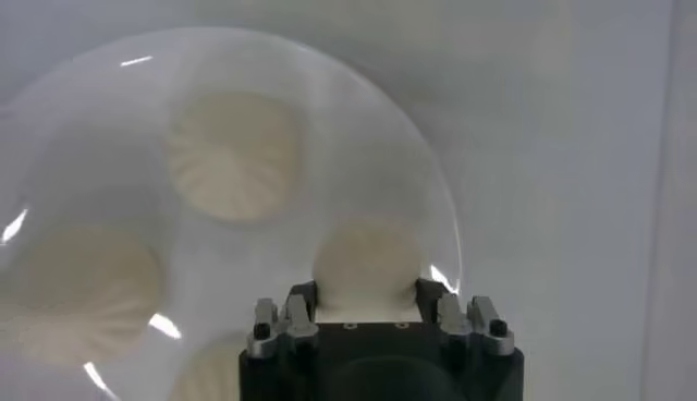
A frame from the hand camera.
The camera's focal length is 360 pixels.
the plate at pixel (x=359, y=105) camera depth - 23 centimetres.
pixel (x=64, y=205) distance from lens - 20 centimetres.
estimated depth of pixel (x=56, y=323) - 21 centimetres.
